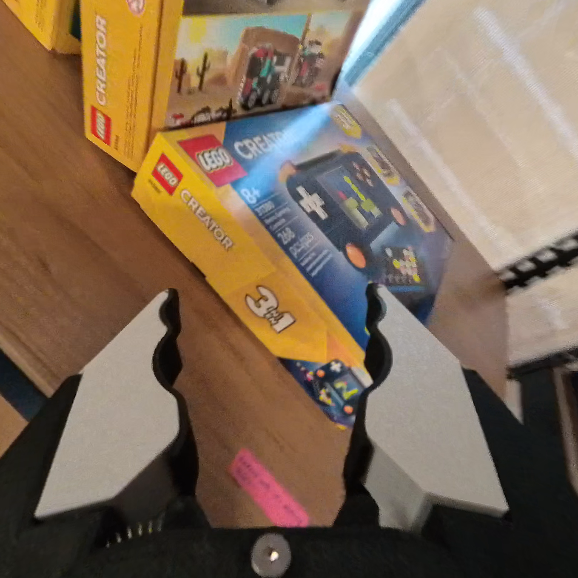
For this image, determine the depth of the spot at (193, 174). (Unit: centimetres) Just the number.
17.3

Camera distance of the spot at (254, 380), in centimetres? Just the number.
18.9

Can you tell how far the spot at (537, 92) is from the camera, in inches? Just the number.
19.6

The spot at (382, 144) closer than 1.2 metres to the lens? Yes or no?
Yes.

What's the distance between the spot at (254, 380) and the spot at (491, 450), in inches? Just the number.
5.4

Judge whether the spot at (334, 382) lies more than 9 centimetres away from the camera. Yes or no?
Yes.

